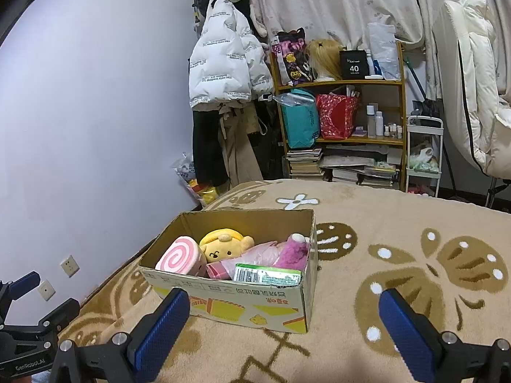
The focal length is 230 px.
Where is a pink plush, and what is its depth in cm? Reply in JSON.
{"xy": [294, 255], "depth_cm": 29.6}
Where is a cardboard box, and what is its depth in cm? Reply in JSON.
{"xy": [274, 308], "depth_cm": 25.4}
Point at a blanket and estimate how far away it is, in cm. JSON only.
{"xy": [397, 238], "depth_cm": 40.9}
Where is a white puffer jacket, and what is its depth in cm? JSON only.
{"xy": [229, 72], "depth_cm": 83.0}
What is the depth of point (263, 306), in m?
0.256
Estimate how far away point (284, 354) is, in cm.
26.1
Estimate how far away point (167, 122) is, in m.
1.124
